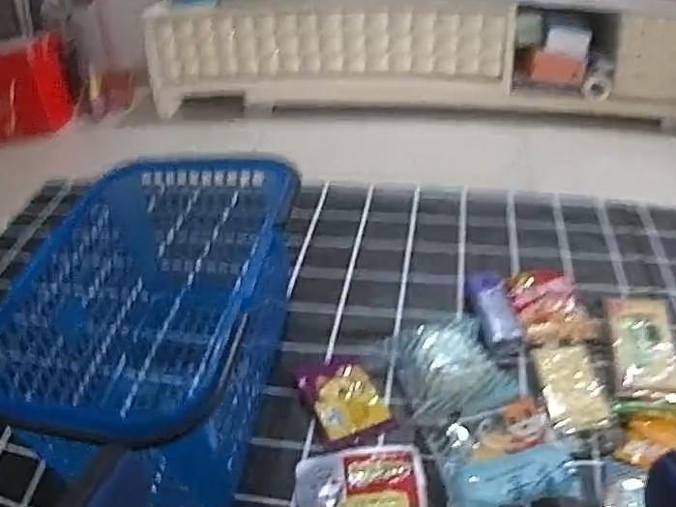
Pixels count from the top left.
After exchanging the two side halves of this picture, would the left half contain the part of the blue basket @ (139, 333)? No.
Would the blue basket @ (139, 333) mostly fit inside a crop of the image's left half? Yes.
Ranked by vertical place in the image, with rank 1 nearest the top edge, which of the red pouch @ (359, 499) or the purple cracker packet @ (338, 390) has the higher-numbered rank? The red pouch.
